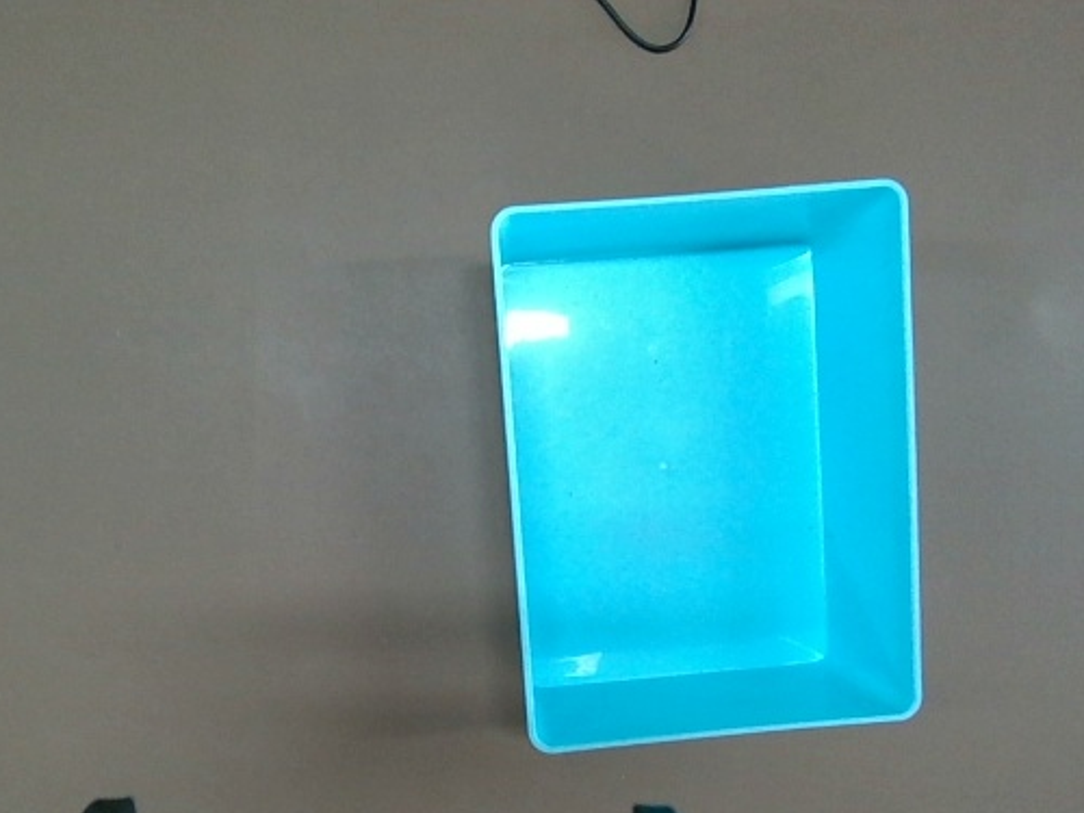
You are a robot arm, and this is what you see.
The real-world width of the box located at x=866, y=462 is close to 0.253 meters.
